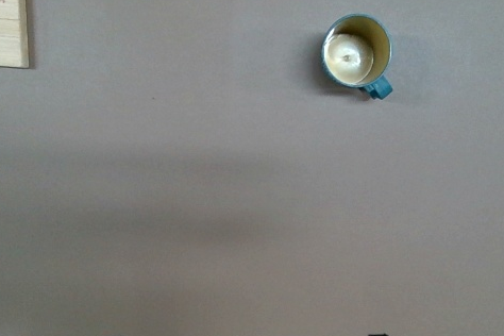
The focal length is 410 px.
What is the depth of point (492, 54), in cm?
56.3
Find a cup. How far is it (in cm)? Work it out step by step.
Pixel: (356, 46)
Edges: (355, 14), (357, 87)
Span in the image = √((357 − 355)² + (87 − 14)²) = 73 px
Actual span ≈ 10.0 cm
Distance from the camera = focal length × actual span ÷ span in the image = 410 × 10.0 ÷ 73 = 56.2 cm
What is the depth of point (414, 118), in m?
0.588
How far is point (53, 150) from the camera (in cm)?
62.5
